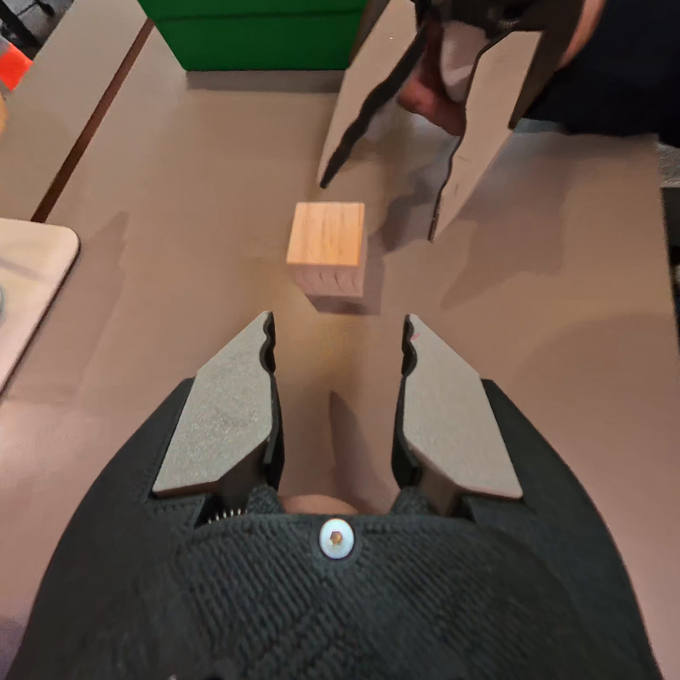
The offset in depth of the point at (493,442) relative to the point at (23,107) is -30.8 cm.
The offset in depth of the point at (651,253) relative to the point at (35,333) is -5.2 cm.
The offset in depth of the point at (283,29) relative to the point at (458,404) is 21.0 cm.
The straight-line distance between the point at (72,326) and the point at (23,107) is 36.1 cm.
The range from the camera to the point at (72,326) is 26.6 cm.
